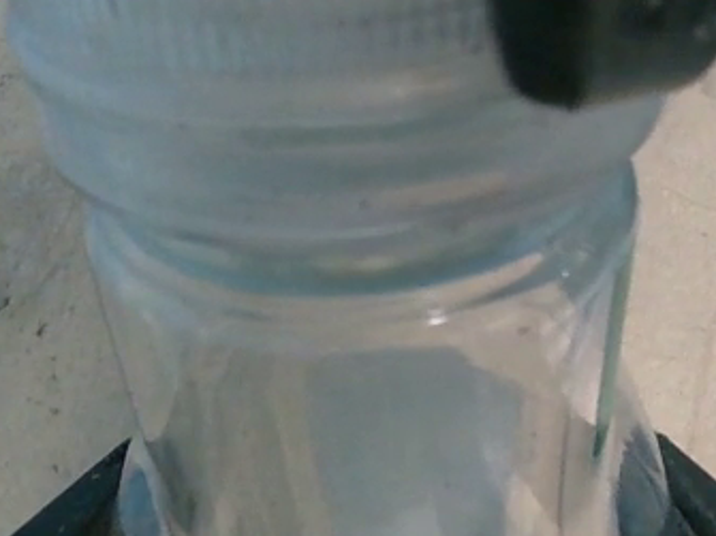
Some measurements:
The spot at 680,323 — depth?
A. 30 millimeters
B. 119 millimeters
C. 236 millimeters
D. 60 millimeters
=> C
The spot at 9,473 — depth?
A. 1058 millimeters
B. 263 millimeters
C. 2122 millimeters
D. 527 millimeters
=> B
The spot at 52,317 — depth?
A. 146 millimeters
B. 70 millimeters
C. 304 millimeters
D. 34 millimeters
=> C
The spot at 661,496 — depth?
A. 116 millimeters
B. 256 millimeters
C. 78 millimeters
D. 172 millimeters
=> C
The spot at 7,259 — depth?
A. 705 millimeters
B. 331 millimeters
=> B
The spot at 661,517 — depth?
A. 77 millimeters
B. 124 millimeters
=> A
